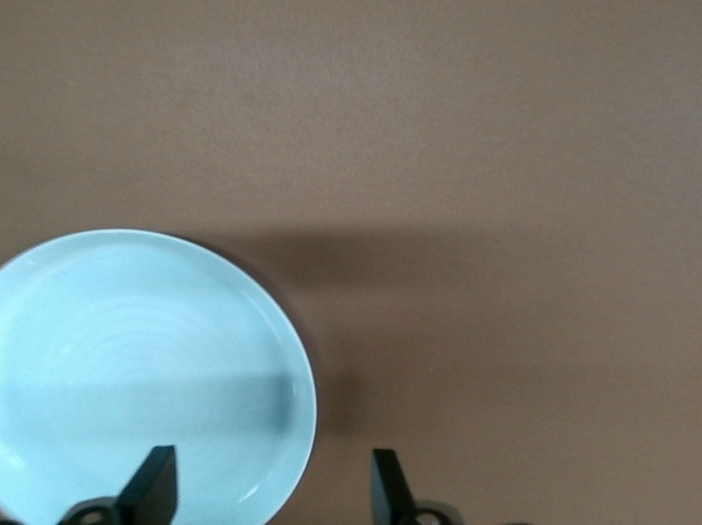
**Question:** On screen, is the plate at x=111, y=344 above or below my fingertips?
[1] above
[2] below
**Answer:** 1

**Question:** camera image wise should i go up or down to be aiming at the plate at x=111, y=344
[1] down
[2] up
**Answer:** 2

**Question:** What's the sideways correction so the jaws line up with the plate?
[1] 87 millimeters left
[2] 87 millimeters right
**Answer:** 1

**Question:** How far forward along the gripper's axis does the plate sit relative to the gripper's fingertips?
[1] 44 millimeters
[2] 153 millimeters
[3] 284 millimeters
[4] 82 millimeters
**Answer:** 4

